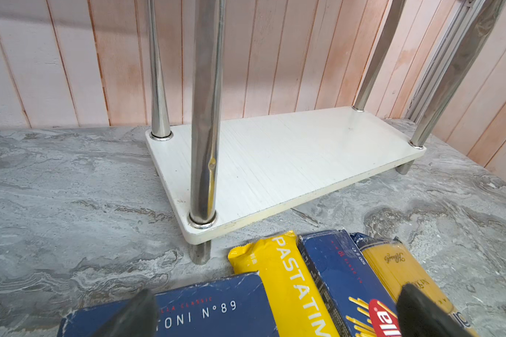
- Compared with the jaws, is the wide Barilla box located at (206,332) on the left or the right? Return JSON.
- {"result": "left"}
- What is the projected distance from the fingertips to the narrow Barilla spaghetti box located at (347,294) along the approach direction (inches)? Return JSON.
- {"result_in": 4.2}
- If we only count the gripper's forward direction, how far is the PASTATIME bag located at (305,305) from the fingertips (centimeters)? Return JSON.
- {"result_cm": 9.3}
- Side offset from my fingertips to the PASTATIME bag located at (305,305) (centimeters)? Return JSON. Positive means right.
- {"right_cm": 3.0}
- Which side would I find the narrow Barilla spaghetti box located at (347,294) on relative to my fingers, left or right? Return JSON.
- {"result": "right"}
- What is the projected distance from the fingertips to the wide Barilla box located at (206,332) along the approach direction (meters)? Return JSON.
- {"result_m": 0.047}
